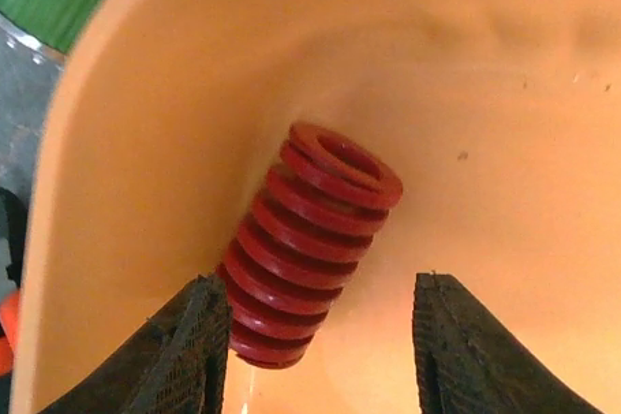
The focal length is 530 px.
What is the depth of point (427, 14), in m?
0.118
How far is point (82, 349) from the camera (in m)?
0.106
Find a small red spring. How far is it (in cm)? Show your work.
Pixel: (322, 202)
Edges: (245, 217), (347, 281)
Apparent size = √((347 - 245)² + (281 - 217)²) = 120 px
Actual size ≈ 2.7 cm
Depth = focal length × actual size / apparent size = 530 × 2.7 / 120 = 11.9 cm
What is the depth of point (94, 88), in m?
0.100
